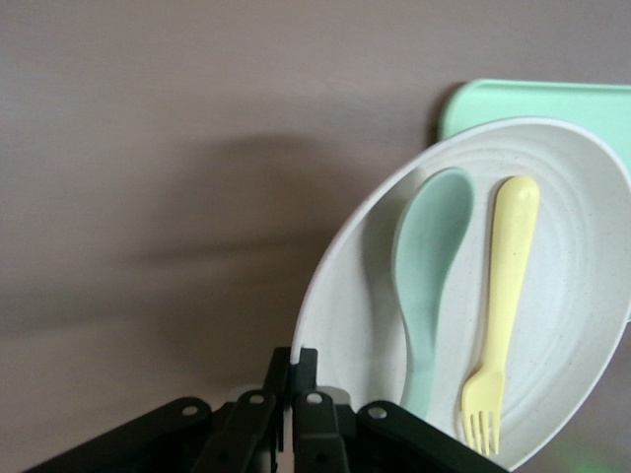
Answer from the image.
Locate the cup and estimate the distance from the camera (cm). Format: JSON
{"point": null, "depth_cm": null}
How far does the plate @ (572,297) lie from the point of view of this shot? I need it in cm. Format: JSON
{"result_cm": 20.8}
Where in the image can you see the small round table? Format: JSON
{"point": null}
